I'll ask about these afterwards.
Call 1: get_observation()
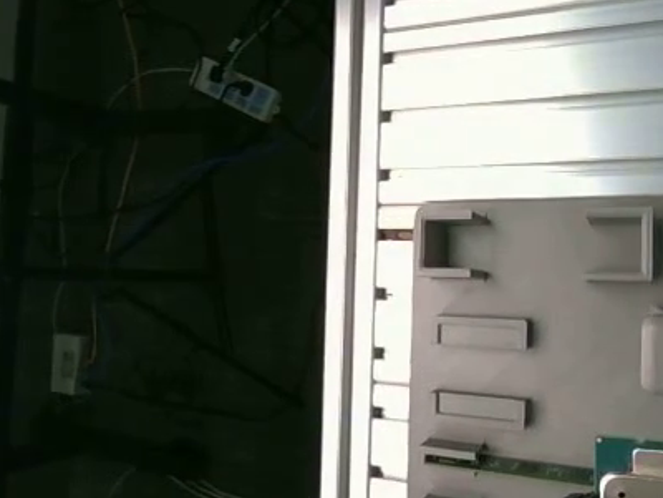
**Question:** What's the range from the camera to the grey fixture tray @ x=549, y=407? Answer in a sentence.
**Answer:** Looking through the camera, the grey fixture tray @ x=549, y=407 is about 321 millimetres away.

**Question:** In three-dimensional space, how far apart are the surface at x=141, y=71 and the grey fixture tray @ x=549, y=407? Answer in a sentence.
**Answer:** The distance of the surface at x=141, y=71 from the grey fixture tray @ x=549, y=407 is about 1258 millimetres.

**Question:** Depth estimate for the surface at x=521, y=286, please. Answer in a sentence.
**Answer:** The distance between the lens and the surface at x=521, y=286 is 330 millimetres.

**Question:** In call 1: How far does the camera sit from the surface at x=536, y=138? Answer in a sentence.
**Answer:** Relative to the camera, the surface at x=536, y=138 sits at a depth of 339 millimetres.

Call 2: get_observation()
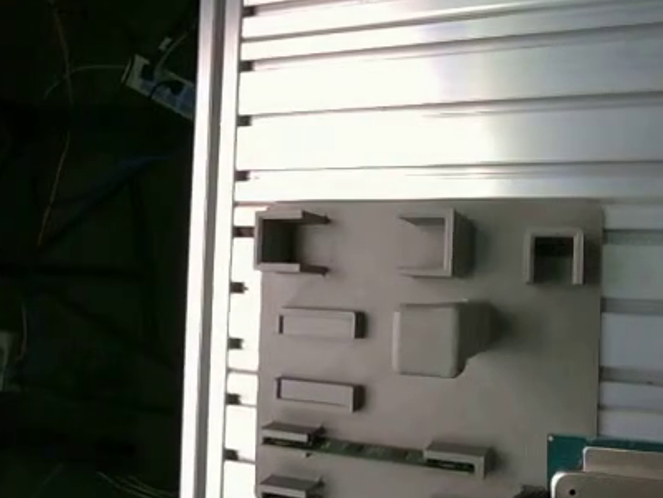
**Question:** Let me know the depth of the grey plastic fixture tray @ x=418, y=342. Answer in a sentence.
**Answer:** The depth at the grey plastic fixture tray @ x=418, y=342 is 238 millimetres.

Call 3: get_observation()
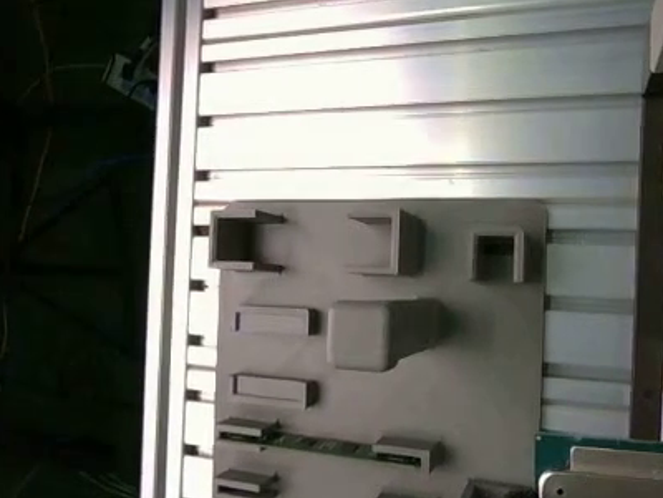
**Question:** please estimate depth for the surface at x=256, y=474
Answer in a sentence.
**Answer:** The surface at x=256, y=474 sits 358 millimetres from the camera.

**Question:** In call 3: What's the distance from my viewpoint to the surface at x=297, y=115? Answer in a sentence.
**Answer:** The surface at x=297, y=115 lies at roughly 377 millimetres from the camera.

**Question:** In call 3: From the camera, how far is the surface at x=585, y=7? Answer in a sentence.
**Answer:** The range from the camera to the surface at x=585, y=7 is 330 millimetres.

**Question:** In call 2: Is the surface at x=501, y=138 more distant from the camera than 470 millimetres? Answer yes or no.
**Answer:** no

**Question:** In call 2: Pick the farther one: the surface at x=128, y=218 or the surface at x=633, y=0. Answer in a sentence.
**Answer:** Of the surface at x=128, y=218 and the surface at x=633, y=0, the one sitting further away is the surface at x=128, y=218.

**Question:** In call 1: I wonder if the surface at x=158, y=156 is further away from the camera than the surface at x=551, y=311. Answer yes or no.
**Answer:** yes

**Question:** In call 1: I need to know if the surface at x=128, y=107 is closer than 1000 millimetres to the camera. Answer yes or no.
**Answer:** no

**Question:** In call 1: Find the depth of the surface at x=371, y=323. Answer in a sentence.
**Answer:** The z-distance from the camera to the surface at x=371, y=323 is 356 millimetres.

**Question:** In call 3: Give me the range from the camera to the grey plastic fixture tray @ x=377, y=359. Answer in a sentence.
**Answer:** Looking through the camera, the grey plastic fixture tray @ x=377, y=359 is about 240 millimetres away.

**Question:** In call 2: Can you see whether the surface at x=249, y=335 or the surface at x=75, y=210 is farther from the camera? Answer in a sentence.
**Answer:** Given the surface at x=249, y=335 and the surface at x=75, y=210, the farther one from the lens is the surface at x=75, y=210.

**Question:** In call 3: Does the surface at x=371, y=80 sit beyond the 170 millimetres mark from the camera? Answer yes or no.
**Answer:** yes

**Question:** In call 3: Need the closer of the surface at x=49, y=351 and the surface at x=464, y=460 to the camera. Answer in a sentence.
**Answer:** Looking at the surface at x=49, y=351 and the surface at x=464, y=460, what sits nearer the lens is the surface at x=464, y=460.

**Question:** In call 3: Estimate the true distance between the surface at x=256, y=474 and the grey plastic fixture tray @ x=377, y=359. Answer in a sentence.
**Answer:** Between the surface at x=256, y=474 and the grey plastic fixture tray @ x=377, y=359, the distance is 156 millimetres.

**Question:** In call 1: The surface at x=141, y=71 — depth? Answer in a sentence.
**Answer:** The range from the camera to the surface at x=141, y=71 is 1383 millimetres.

